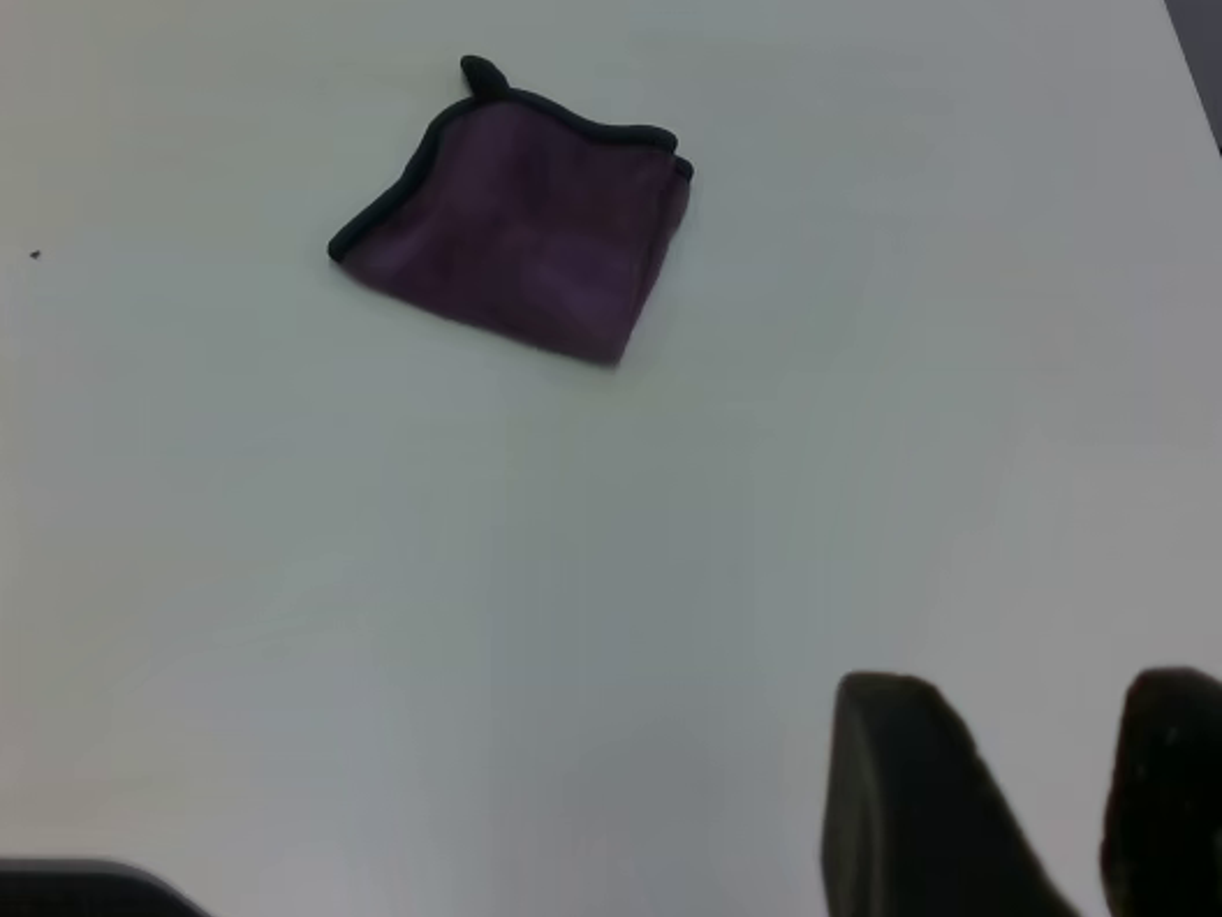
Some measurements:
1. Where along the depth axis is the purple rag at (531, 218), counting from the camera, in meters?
About 0.587 m from the camera.
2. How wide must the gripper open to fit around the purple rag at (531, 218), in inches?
I'd say 4.6 in.
